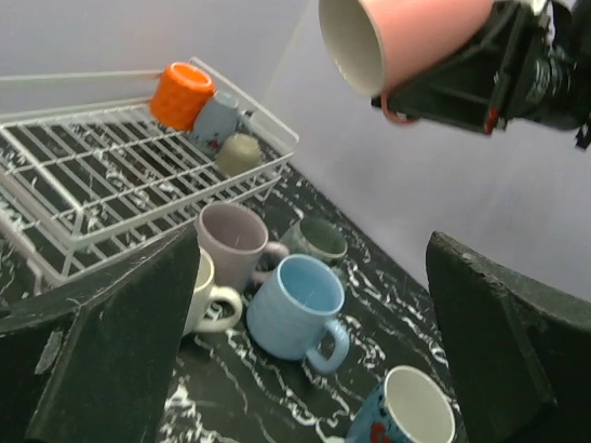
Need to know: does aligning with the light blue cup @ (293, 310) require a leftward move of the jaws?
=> yes
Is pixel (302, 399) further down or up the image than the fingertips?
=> down
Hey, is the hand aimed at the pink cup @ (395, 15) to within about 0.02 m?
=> no
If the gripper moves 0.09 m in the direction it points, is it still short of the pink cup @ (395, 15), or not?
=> yes
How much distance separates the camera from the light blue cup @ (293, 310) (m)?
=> 0.471 m
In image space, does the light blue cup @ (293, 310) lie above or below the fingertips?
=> below
